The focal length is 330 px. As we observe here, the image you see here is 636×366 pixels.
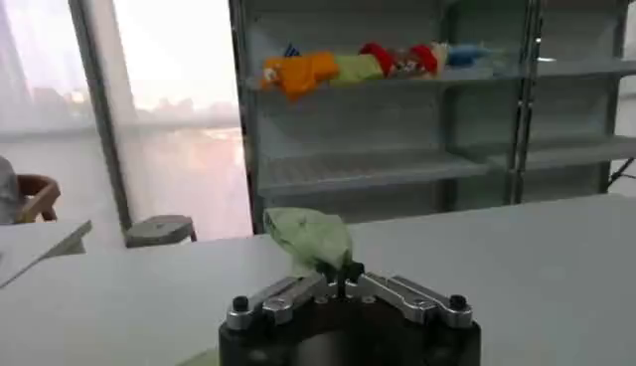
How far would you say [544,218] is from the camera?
62.8 centimetres

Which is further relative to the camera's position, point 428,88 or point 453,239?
point 428,88

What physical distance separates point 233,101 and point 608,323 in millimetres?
1530

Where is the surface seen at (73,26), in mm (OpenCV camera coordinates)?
(-1084, -708, 1433)

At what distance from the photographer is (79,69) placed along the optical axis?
4.869 ft

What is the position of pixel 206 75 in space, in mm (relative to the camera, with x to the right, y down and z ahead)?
(-532, -528, 1541)

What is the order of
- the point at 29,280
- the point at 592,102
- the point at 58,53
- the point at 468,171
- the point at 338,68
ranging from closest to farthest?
1. the point at 29,280
2. the point at 338,68
3. the point at 468,171
4. the point at 58,53
5. the point at 592,102

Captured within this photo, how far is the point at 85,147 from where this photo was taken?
1.59 meters

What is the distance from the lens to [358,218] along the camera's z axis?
1.62 metres

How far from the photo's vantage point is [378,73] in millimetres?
1081

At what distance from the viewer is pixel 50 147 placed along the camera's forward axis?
5.136 feet

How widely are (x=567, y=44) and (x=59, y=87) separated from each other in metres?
2.45

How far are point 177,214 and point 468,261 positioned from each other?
61.23 inches

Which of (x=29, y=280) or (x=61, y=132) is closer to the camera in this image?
(x=29, y=280)

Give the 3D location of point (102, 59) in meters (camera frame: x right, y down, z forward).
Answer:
(-0.986, -0.583, 1.481)

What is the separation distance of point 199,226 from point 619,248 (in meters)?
1.65

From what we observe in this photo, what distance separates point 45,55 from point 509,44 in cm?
191.5

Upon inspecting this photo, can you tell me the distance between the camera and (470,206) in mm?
1489

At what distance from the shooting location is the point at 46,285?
1.584 feet

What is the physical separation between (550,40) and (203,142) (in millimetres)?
1780

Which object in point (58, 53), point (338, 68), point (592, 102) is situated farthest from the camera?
point (592, 102)

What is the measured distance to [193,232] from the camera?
1633 mm

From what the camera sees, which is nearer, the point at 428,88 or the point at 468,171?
the point at 468,171
